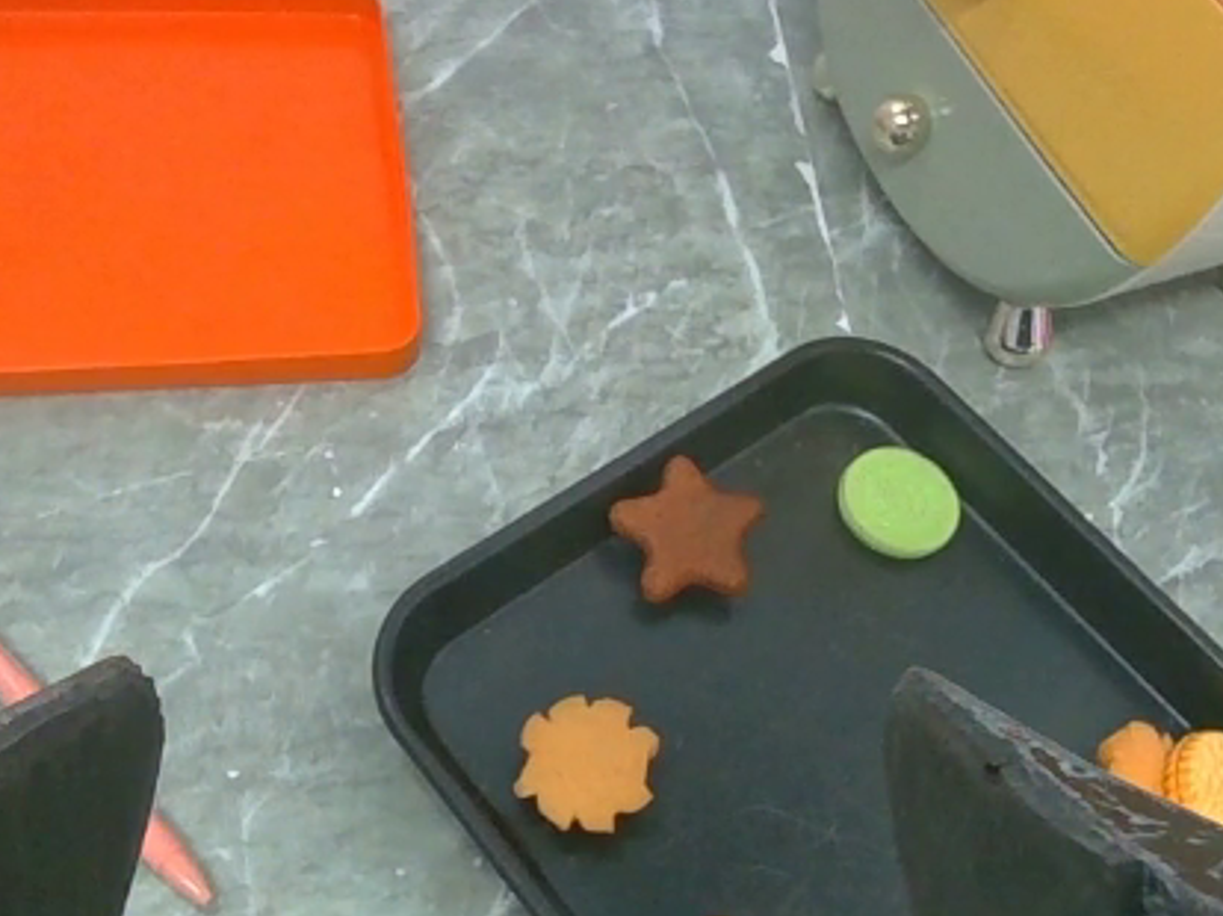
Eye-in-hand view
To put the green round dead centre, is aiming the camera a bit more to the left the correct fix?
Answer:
no
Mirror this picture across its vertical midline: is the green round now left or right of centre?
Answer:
left
